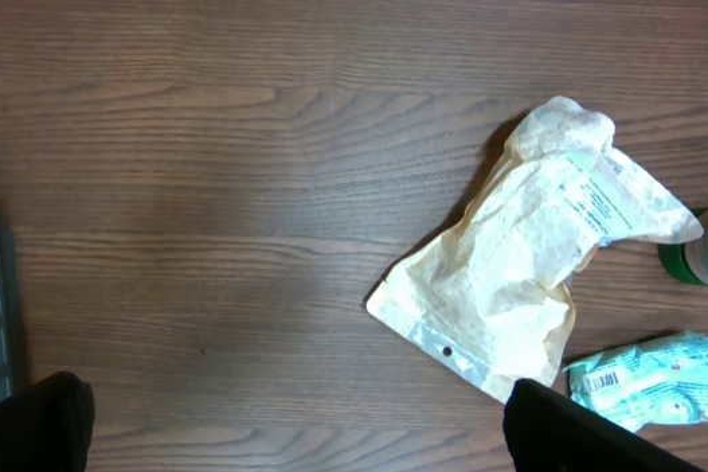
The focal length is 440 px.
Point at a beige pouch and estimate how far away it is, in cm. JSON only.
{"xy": [473, 297], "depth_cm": 33.1}
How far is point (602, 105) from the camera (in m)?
0.37
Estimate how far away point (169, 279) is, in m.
0.36
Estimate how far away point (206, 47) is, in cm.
35.8
